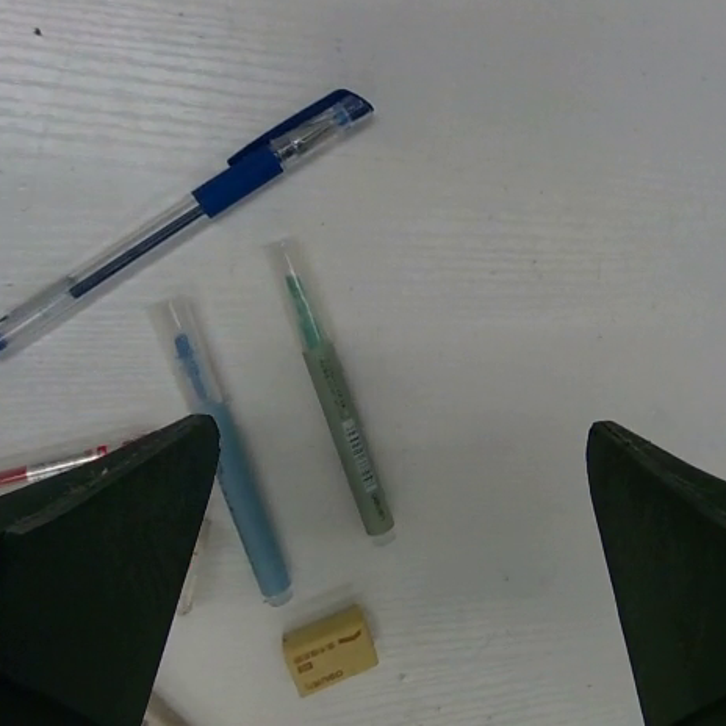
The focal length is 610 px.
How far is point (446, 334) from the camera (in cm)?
23.1
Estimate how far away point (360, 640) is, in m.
0.234
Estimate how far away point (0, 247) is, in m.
0.189
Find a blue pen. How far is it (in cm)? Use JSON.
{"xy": [160, 233], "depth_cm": 19.8}
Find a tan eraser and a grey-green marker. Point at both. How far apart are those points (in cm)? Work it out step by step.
Tan eraser: pixel (330, 650), depth ≈ 23.2 cm
Grey-green marker: pixel (337, 413), depth ≈ 21.8 cm
Difference in the image plane ≈ 9.2 cm
Depth difference = 23.2 - 21.8 = 1.4 cm
Total distance = √(difference in the image plane² + depth difference²) = √(9.2² + 1.4²) = 9.3 cm
